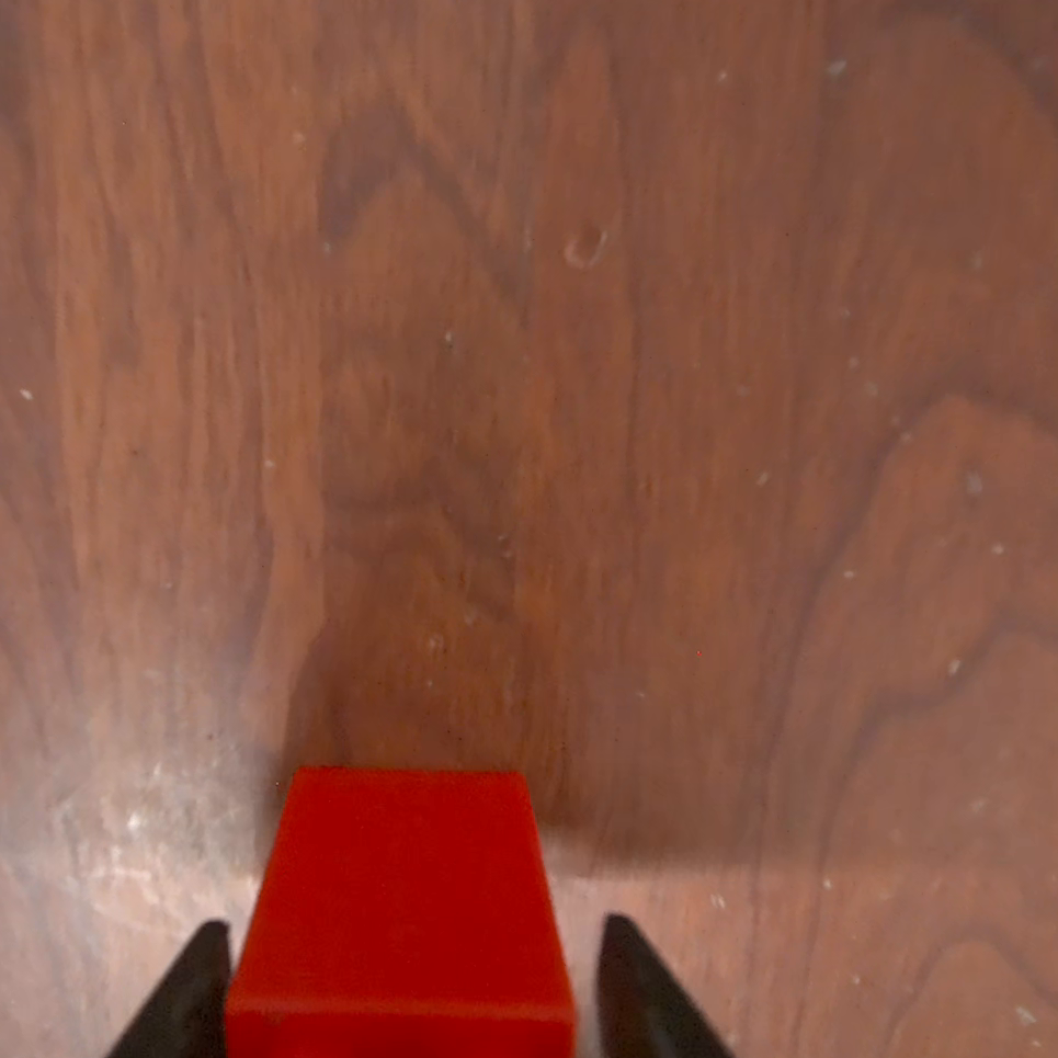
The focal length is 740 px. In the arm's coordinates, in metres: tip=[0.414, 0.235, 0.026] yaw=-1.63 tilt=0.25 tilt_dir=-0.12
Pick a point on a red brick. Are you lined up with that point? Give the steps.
Red brick: pixel (398, 842)
Where the gripper would land: (424, 964)
Gap right in the image ≈ -0.004 m
Gap up in the image ≈ 0.018 m
Image right, in the arm's axes = (cos(yaw), sin(yaw)) = (cos(-1.63), sin(-1.63)) = (-0.059, -0.998)
Image up, in the arm's axes = (-sin(yaw), cos(yaw)) = (0.998, -0.059)
Move = gap right × image right + gap up × image up = -0.004 × (-0.059, -0.998) + 0.018 × (0.998, -0.059) = (0.018, 0.003) m
Goal = tip + move = (0.414, 0.235) + (0.018, 0.003) = (0.432, 0.238) m
Length of the move = √(0.018² + 0.003²) = 0.018 m
Lined up (within 0.02 m)? 0.018 < 0.02, so yes
